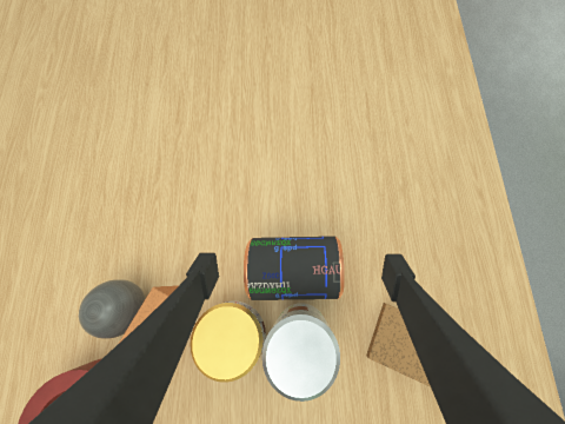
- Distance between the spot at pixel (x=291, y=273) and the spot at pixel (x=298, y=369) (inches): 4 in
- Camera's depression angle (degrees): 75°
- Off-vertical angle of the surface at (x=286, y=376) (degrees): 90°
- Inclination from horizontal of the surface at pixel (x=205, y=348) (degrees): 0°
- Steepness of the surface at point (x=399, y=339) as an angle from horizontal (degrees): 0°
